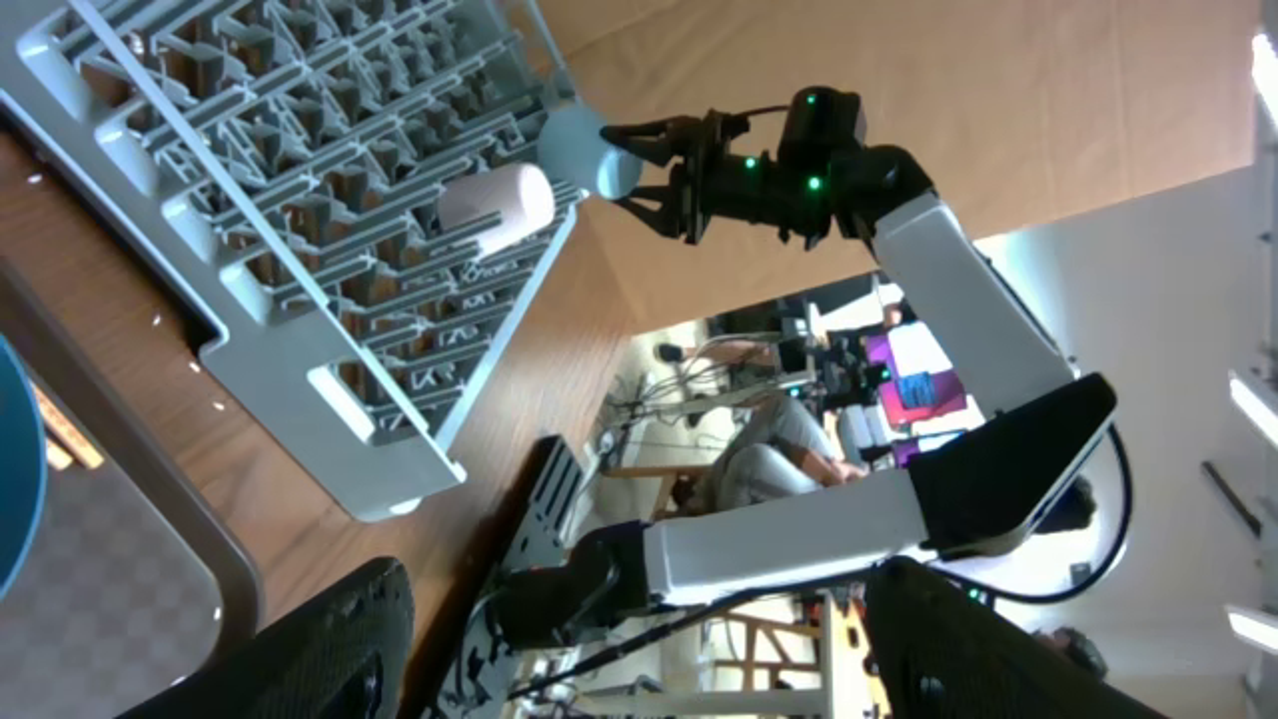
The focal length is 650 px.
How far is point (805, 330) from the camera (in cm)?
244.6
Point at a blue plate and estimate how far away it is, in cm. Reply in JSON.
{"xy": [24, 472], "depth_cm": 25.7}
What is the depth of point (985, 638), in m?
0.069
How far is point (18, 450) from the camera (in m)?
0.257
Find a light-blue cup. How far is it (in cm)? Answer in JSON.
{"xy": [580, 158], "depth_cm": 61.7}
